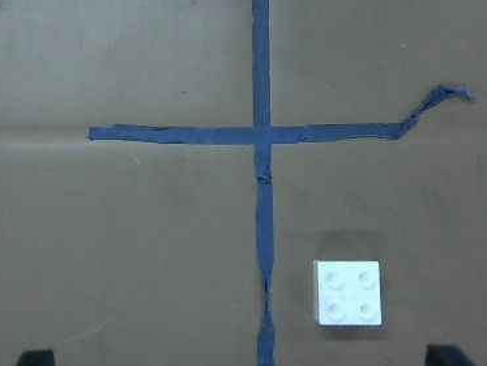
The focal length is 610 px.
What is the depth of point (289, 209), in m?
0.344
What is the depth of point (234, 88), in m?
0.356
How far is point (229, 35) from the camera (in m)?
0.361
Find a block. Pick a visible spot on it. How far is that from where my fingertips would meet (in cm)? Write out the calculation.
Where the fingertips would meet: pixel (236, 362), depth ≈ 16.0 cm
Block: pixel (347, 286), depth ≈ 31.7 cm
Forward = object depth − fingertip depth = 31.7 − 16.0 = 15.7 cm
Right of the fingertips ≈ 6.9 cm
Down from the fingertips ≈ 1.7 cm
Straight-line distance = √(forward² + right² + down²) = √(15.7² + 6.9² + 1.7²) = 17.2 cm
